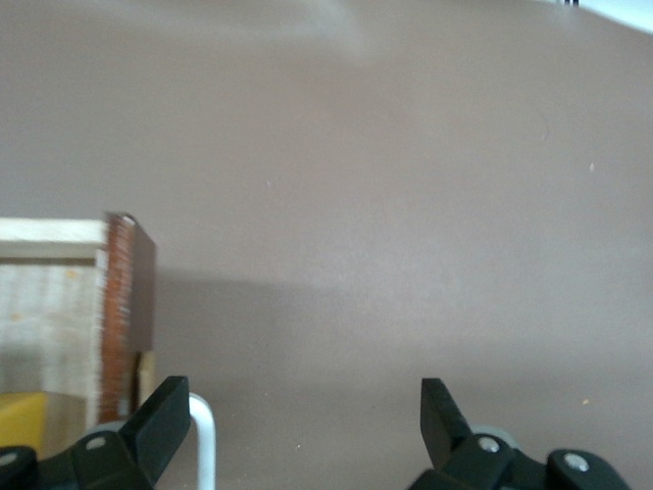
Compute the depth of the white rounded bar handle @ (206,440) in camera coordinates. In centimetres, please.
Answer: Around 32.2 cm.
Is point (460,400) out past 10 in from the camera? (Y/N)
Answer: Y.
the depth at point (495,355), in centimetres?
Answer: Around 39.9 cm.
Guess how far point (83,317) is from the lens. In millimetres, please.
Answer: Around 202 mm.
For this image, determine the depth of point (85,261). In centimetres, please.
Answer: Around 20.4 cm.
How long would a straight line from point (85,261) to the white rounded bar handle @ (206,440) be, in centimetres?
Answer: Around 19.3 cm.
